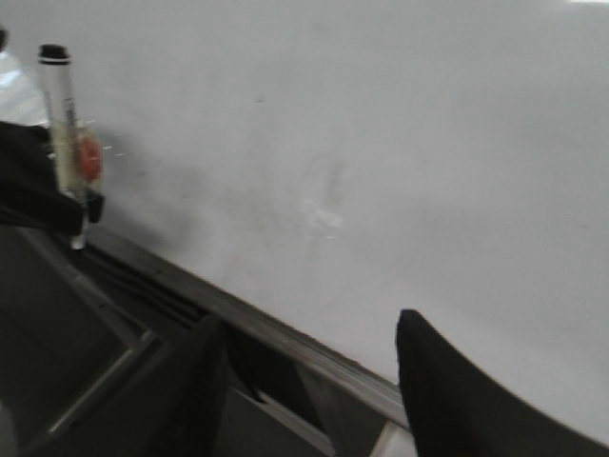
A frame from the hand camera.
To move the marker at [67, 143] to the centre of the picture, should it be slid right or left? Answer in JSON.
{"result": "right"}
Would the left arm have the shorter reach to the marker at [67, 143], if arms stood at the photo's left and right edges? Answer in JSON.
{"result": "yes"}
